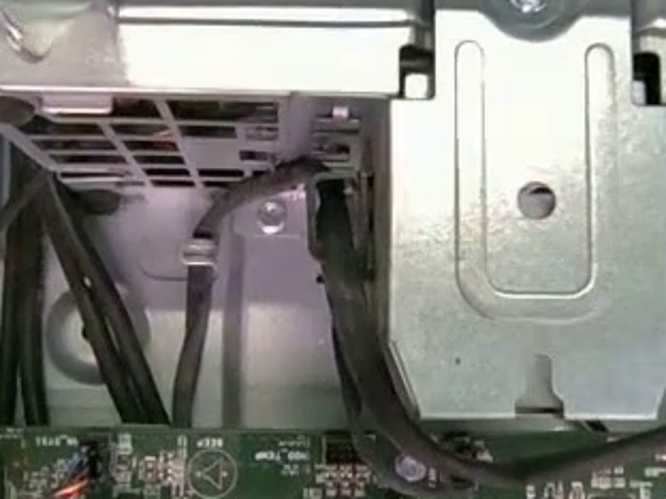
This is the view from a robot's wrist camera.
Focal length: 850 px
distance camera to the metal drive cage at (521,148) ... 14.2 cm
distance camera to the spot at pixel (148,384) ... 22.3 cm
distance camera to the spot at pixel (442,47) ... 14.3 cm
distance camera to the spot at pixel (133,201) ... 23.4 cm
